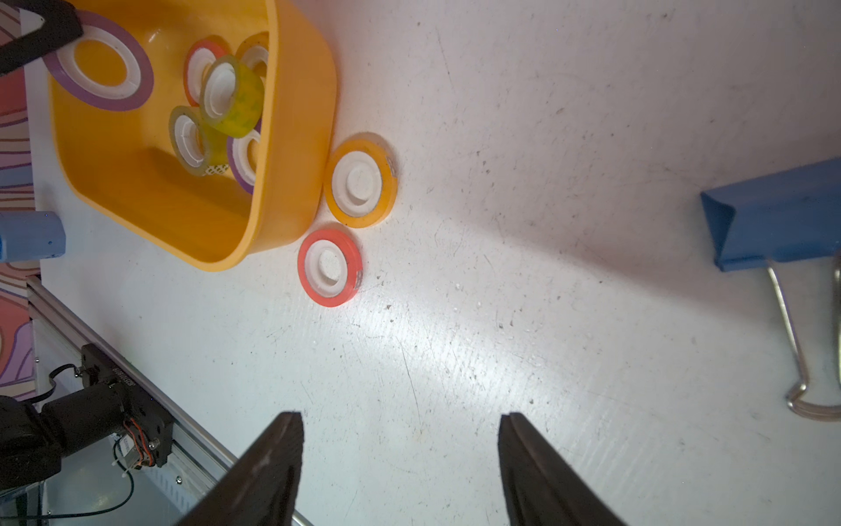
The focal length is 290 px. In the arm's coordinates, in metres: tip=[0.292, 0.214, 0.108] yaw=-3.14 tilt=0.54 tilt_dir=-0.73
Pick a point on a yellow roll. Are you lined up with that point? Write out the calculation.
Yellow roll: at (232, 90)
Where the gripper would land: (475, 332)
Offset right in the image ≈ -0.172 m
Offset up in the image ≈ 0.149 m
Image right, in the arm's axes = (cos(yaw), sin(yaw)) = (cos(-3.14), sin(-3.14)) = (-1.000, -0.002)
Image up, in the arm's axes = (-sin(yaw), cos(yaw)) = (0.002, -1.000)
Move = offset right * image right + offset up * image up = -0.172 * (-1.000, -0.002) + 0.149 * (0.002, -1.000) = (0.172, -0.149) m
New position = tip + move = (0.292, 0.214) + (0.172, -0.149) = (0.464, 0.065) m
Length of the move = sqrt(0.172^2 + (-0.149)^2) = 0.228 m
Lined up (within 0.02 m)? 0.228 >= 0.02, so no
